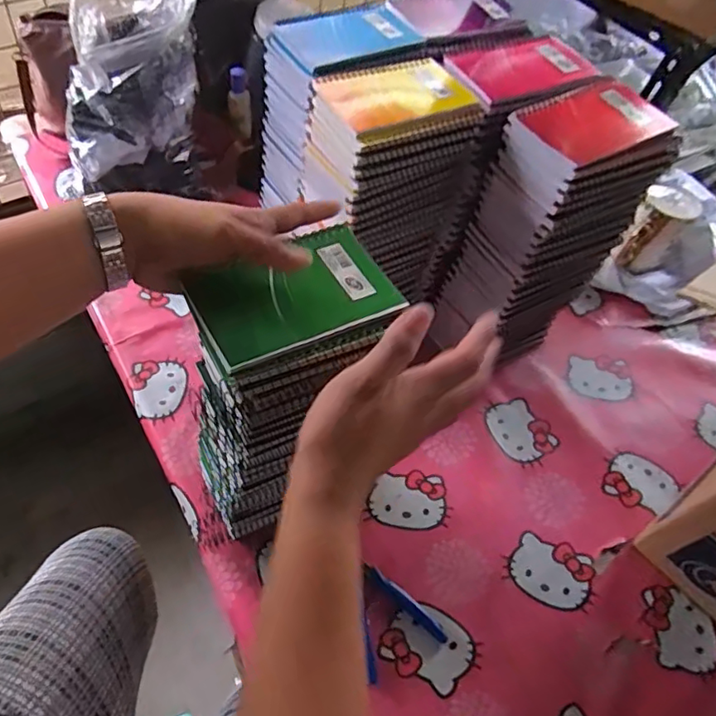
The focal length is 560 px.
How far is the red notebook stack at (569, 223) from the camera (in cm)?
61.5
